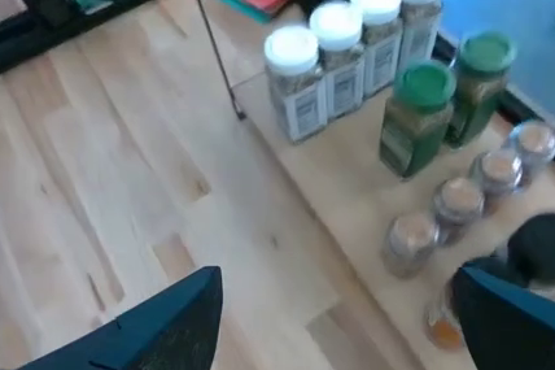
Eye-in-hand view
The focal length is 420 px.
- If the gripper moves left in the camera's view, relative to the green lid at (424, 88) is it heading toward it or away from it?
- away from it
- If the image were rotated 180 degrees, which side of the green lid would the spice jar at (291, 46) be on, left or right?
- right
